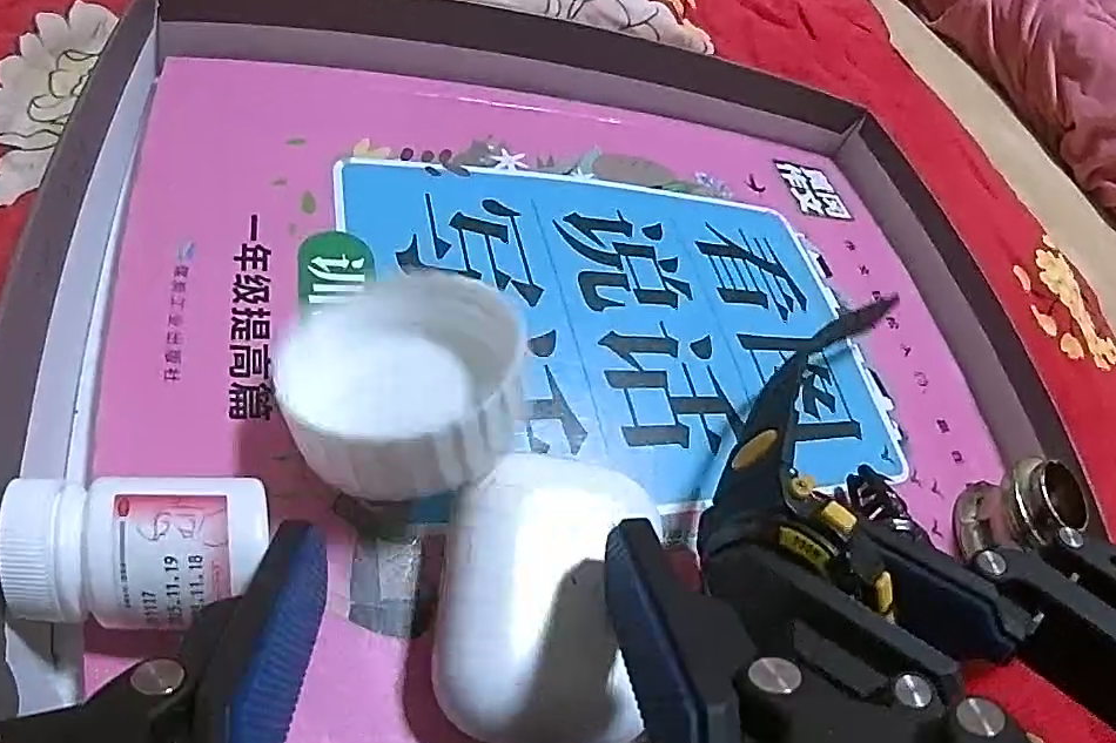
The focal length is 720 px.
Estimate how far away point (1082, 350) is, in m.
0.291
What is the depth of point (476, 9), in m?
0.231
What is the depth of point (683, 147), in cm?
26.4
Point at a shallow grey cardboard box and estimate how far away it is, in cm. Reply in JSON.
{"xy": [55, 259], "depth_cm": 13.9}
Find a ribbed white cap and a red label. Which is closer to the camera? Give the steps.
Ribbed white cap: at (403, 392), depth ≈ 13.4 cm
Red label: at (132, 549), depth ≈ 10.2 cm
Compare the depths: 10.2 < 13.4
Closer: red label
